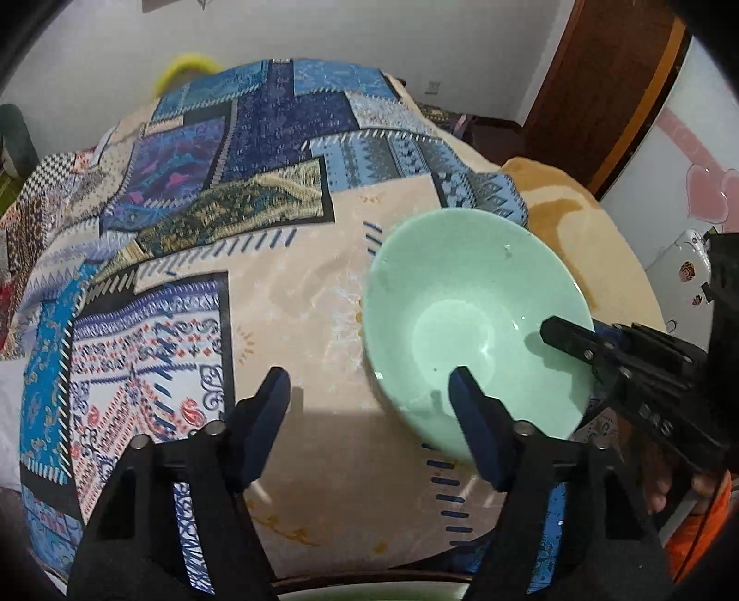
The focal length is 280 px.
Operator: Looking at this photo, what's the depth of the spot at pixel (445, 158)?
A. 7 cm B. 32 cm C. 19 cm D. 12 cm
Robot: B
Operator: How far is the spot at pixel (440, 399) from where the picture was taken?
A. 31 cm B. 15 cm
Robot: B
Operator: farther from camera: the spot at pixel (587, 432) than the spot at pixel (536, 447)?
A. Yes B. No
Robot: A
Operator: Please compute the straight-line distance between the spot at pixel (345, 227) and the spot at pixel (445, 158).
A. 47 cm B. 22 cm C. 100 cm D. 10 cm
Robot: B
Operator: Seen from the camera, which is farther off, the spot at pixel (345, 227) or the spot at pixel (246, 384)?
A. the spot at pixel (246, 384) B. the spot at pixel (345, 227)
Robot: B
Operator: i need the depth for the spot at pixel (442, 308)
A. 52 cm B. 17 cm C. 10 cm D. 30 cm
Robot: B
